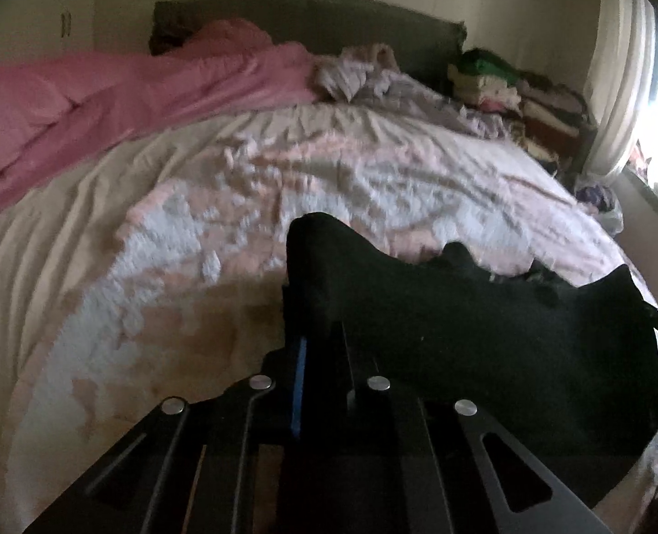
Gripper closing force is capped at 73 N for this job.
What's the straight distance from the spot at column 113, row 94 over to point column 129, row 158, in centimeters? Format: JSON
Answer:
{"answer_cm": 24.5}
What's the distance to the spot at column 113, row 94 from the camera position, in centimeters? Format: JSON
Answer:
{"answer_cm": 39.2}
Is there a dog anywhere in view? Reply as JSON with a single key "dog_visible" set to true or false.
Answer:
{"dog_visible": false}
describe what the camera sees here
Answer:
A black gripper is holding or touching a piece of black fabric over an unmade bed with pale patterned bedding and pink bedding, with a stack of folded clothes and a curtain behind it.
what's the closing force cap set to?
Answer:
The closing force is capped at 73 N.
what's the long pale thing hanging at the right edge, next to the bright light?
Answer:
It's a white curtain.
